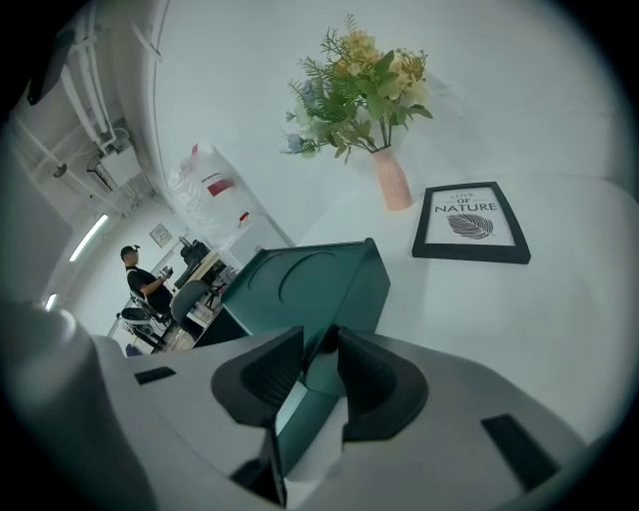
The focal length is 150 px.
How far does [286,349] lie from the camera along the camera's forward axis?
81 millimetres

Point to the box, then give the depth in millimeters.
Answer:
(299, 285), 168 millimeters

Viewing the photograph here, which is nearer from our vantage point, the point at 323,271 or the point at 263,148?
the point at 323,271

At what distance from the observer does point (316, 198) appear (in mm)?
546

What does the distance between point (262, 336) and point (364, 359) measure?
6.3cm

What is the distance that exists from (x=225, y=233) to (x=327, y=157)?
66.5 cm

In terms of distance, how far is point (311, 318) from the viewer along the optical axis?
12.8 centimetres

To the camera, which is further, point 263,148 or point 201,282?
point 201,282

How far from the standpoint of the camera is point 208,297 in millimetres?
2525

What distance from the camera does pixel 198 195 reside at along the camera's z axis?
58.5 cm

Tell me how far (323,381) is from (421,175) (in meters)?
0.43

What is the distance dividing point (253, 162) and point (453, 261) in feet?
2.40

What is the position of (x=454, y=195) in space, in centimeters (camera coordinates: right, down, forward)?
(25.8, -11.1, 22.3)

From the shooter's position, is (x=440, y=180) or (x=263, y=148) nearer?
(x=440, y=180)

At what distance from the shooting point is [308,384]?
90mm

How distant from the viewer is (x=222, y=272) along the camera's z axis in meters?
2.88

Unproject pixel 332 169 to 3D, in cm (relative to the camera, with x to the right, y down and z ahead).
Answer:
(3.8, -25.4, 42.2)

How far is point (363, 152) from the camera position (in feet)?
1.11
